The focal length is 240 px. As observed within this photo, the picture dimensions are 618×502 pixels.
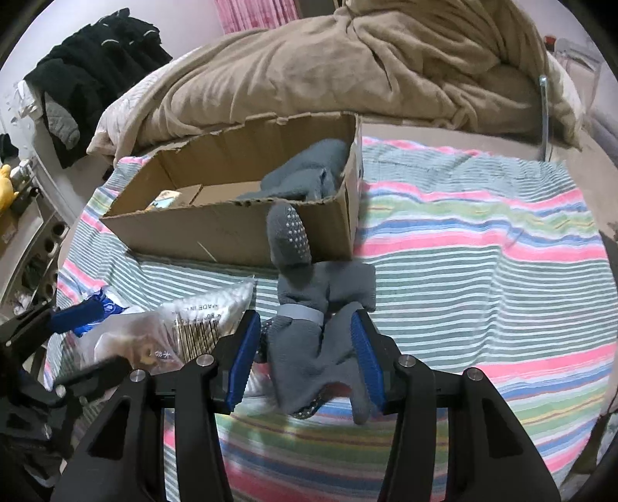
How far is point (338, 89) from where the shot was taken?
0.34m

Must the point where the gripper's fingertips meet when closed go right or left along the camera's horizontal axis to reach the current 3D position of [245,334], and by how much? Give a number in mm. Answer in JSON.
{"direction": "left", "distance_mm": 27}

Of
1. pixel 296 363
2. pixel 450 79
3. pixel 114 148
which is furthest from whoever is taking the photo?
pixel 114 148

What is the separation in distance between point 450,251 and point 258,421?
0.16 m

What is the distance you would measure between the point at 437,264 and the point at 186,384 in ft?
0.49

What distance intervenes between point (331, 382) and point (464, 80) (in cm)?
48.3

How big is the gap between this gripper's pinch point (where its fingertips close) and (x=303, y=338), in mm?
14

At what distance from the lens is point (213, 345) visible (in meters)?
0.13

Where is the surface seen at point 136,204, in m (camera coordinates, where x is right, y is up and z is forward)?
(-0.204, 0.059, 0.229)

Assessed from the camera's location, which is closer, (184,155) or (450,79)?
(184,155)

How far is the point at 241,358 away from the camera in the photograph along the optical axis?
0.08 m

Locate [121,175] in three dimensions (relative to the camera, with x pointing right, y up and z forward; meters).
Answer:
(-0.367, 0.156, 0.350)

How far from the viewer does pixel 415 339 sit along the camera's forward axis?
0.400 ft

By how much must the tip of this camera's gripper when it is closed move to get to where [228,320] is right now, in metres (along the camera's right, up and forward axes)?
(-0.049, -0.005, 0.007)

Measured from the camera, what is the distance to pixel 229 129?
0.700 feet

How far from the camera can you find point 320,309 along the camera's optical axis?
0.13 m

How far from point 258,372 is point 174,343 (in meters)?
0.06

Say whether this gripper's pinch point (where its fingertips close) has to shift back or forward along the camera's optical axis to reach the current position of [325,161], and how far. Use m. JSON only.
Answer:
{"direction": "forward", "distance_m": 0.041}

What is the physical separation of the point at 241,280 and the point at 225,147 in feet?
0.50

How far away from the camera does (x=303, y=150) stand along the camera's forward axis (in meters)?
0.21

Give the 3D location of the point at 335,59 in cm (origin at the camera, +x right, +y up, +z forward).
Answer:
(5.3, 34.3, 31.5)

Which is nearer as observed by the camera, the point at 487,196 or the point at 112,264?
the point at 487,196

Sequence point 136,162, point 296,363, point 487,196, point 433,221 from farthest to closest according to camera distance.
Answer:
point 136,162, point 487,196, point 433,221, point 296,363

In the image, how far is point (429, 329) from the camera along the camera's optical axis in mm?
121

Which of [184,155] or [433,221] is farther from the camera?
[184,155]

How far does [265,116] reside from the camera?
0.647 ft
